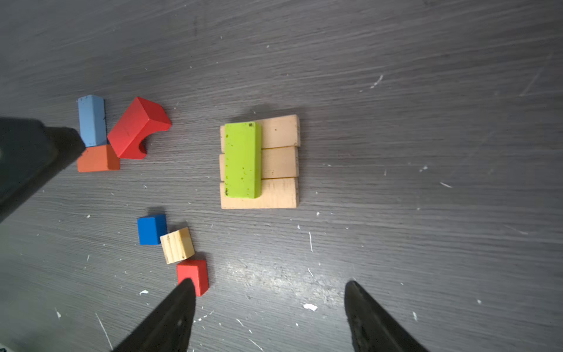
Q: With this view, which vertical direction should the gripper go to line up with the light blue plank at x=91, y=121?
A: up
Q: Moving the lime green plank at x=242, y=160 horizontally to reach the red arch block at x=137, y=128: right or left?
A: left
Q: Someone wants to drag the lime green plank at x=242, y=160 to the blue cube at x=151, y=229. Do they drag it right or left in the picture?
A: left
